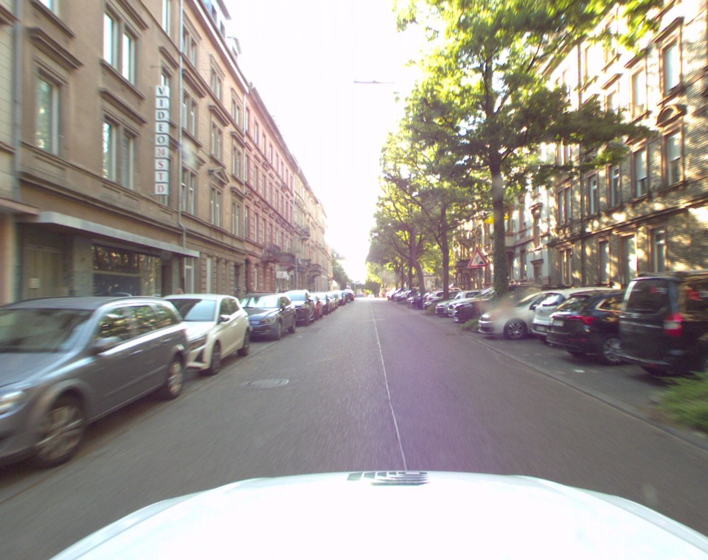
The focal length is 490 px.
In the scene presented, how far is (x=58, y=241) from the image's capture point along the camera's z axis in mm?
13944

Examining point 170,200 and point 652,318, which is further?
point 170,200

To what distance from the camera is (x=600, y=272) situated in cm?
2420

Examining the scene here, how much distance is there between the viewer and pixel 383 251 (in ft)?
215

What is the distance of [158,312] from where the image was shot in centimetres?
718

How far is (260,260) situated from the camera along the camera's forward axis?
37.8 metres

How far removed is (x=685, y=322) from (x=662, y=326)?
296 mm

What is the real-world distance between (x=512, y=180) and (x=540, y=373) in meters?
10.7

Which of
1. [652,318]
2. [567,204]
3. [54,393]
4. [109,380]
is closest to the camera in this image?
[54,393]

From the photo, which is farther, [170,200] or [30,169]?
[170,200]

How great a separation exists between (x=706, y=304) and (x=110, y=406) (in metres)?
7.93

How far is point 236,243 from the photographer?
30.8 m

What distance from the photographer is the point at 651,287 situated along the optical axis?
23.7 ft

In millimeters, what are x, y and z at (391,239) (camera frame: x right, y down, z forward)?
(4187, -4254, 51945)

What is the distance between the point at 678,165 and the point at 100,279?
70.4 feet

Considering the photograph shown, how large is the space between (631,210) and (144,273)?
20.6m

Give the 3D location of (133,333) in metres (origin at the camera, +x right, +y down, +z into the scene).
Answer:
(-2.72, 0.66, 6.27)

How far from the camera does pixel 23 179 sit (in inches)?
463

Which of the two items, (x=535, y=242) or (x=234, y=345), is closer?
(x=234, y=345)

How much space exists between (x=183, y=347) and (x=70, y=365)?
2.77 meters

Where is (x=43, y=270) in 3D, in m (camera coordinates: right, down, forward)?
(-7.98, -0.25, 13.17)

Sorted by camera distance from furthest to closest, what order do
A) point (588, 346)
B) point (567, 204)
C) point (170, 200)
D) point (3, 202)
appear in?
point (567, 204)
point (170, 200)
point (3, 202)
point (588, 346)

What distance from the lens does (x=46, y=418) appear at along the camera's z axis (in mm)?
4365
